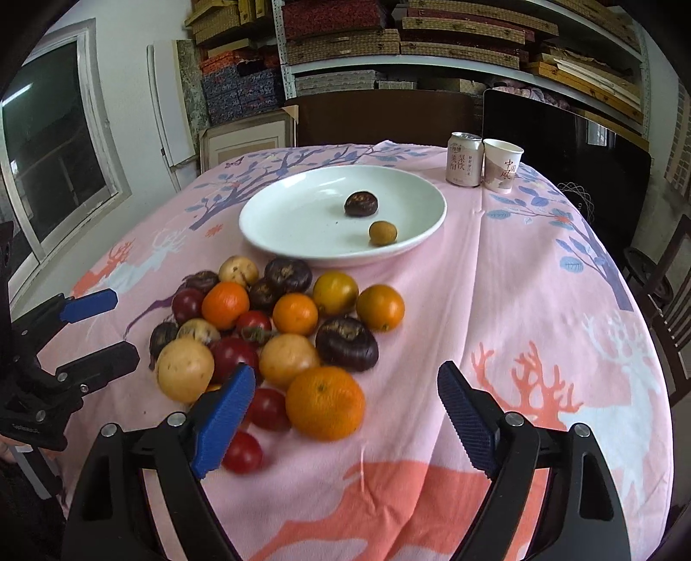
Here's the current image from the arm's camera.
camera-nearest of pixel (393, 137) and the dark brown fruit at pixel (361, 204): dark brown fruit at pixel (361, 204)
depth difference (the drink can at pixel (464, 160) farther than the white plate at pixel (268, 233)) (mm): 55
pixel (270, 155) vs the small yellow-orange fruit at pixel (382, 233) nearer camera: small yellow-orange fruit at pixel (382, 233)
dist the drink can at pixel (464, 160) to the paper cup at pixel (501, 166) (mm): 63
